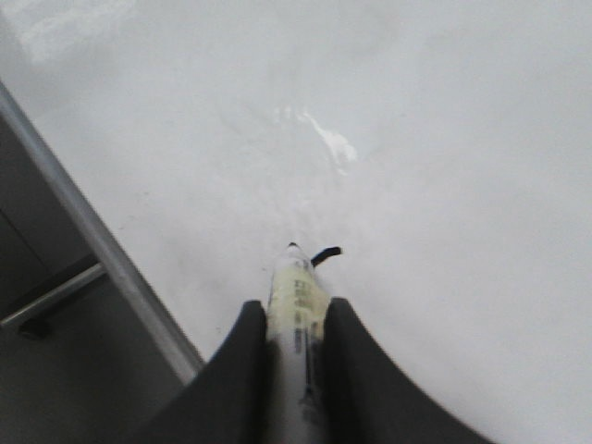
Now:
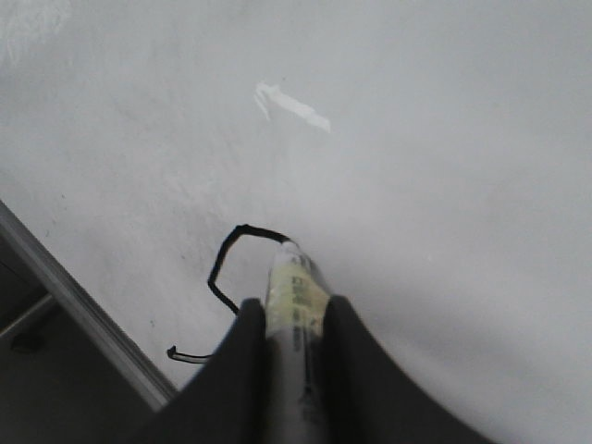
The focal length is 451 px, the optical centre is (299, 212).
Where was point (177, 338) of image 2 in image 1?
hidden
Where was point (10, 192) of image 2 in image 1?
[91, 182]
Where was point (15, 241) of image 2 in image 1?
[87, 230]
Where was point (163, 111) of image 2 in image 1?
[267, 127]
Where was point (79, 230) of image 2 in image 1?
[156, 228]
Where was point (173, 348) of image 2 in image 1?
hidden
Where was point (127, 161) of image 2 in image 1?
[220, 169]
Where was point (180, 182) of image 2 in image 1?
[273, 197]
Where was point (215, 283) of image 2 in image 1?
hidden
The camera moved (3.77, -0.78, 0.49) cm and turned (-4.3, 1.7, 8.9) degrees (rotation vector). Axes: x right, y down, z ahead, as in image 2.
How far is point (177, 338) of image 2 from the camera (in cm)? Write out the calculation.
In image 1: hidden, so can't triangulate
Depth: about 24.4 cm
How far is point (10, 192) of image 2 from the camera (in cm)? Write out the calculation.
In image 1: (91, 182)
Lens distortion: small
With the camera's turn undone = (91, 182) rotated by (4.3, -1.7, -8.9) degrees = (69, 182)
Disparity in x = 69 - 10 = 59 px
Pixels from centre = 69 - 299 = -230 px
Depth = (focal length * move right - pixels from centre * move ahead) / disparity = (451 * 3.77 - (-230) * 0.49) / 59 = (1700.27 - (-112.7)) / 59 = 1812.97 / 59 = 30.7 cm
